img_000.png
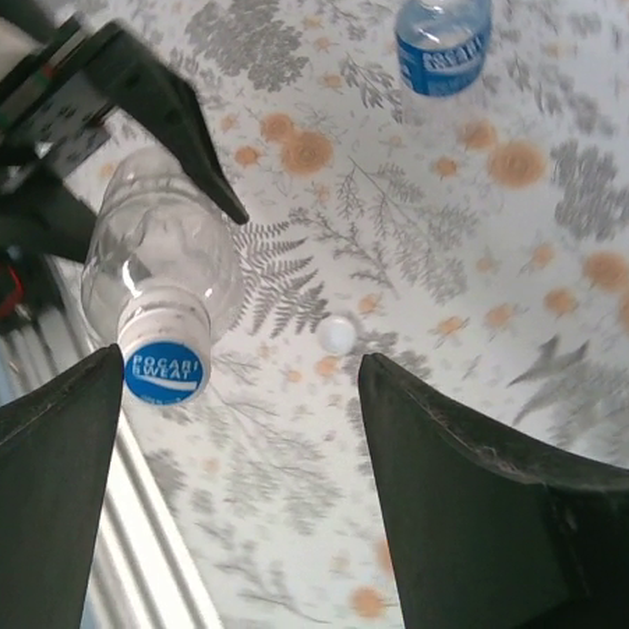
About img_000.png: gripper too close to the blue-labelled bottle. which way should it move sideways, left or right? Right
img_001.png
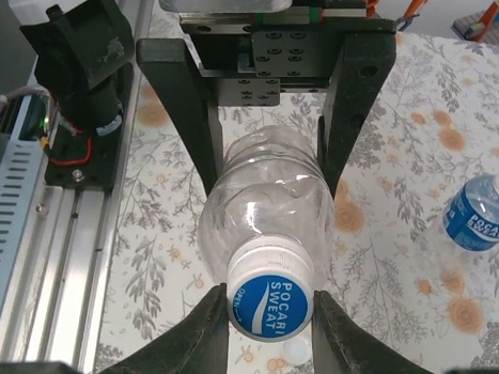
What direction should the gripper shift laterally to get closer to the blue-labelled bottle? Right
